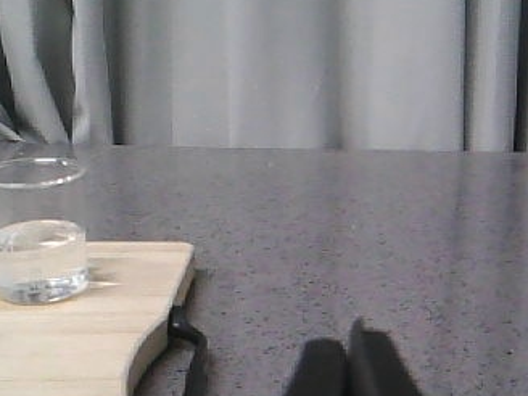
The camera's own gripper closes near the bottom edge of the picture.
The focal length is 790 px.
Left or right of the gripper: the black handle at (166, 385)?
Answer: Left.
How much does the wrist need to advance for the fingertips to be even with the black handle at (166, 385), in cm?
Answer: 19.4 centimeters.
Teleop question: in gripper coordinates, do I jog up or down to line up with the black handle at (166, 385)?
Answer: Down.
